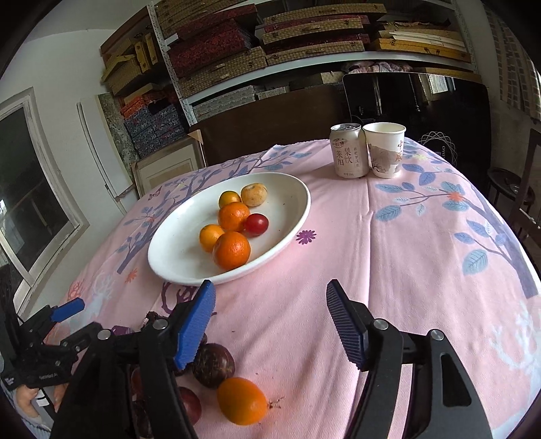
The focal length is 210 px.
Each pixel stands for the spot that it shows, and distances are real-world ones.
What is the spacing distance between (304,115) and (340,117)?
0.20 m

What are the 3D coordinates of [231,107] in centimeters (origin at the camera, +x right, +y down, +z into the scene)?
(-23.7, -72.5, 106.1)

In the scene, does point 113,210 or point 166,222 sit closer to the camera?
point 166,222

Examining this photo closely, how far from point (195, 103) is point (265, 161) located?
3.146 ft

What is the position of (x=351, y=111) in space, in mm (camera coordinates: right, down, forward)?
(390, -583, 849)

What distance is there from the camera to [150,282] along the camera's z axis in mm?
275

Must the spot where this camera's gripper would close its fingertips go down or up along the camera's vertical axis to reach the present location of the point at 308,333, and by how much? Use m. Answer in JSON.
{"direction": "down", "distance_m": 0.053}

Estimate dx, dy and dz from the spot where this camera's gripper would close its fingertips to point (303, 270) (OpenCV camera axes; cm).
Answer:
(3.3, 0.7, 9.2)

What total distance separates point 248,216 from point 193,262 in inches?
3.95

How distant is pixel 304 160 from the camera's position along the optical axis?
45.4 cm

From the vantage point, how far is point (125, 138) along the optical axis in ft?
4.02

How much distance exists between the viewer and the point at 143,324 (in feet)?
0.70

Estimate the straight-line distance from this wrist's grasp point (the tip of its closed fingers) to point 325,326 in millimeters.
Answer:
73

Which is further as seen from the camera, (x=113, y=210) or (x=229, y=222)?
(x=113, y=210)

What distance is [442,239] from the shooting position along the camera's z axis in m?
0.17

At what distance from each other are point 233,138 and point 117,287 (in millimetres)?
1047

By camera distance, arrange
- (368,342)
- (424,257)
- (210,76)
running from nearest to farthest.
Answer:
(368,342) → (424,257) → (210,76)

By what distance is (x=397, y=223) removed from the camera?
0.726 feet

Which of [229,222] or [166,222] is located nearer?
[229,222]

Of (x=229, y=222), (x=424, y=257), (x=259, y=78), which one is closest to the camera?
(x=424, y=257)

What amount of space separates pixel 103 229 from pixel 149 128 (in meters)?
0.80

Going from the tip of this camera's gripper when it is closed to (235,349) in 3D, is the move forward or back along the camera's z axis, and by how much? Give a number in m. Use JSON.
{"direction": "forward", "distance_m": 0.040}

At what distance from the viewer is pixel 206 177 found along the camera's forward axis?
0.54 metres

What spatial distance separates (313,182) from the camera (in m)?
0.37

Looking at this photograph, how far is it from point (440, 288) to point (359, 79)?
1.01 m

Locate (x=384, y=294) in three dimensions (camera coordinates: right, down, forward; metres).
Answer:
(0.103, 0.059, 0.164)

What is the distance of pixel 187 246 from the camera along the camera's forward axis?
0.31 metres
